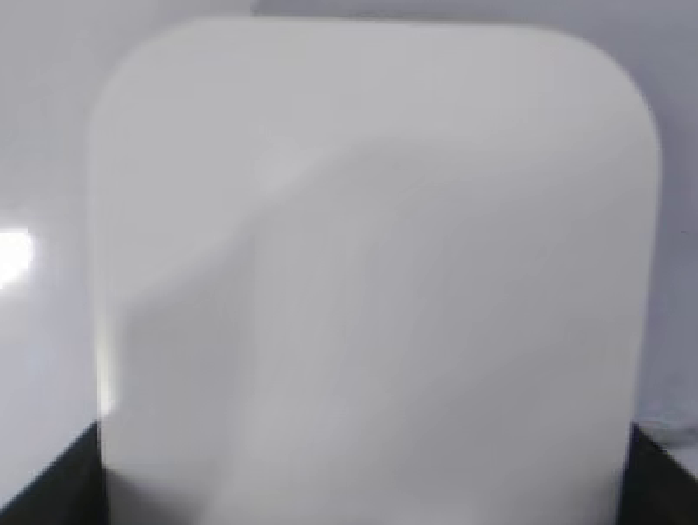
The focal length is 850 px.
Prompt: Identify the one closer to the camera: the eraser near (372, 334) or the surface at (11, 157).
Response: The eraser near (372, 334) is closer to the camera.

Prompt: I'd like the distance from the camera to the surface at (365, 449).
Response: 0.104 m.

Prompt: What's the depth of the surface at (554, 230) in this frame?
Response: The depth is 0.099 m.

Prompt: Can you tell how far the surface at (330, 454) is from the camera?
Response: It's 0.104 m away.

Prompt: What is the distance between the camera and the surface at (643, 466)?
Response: Estimated at 0.097 m.

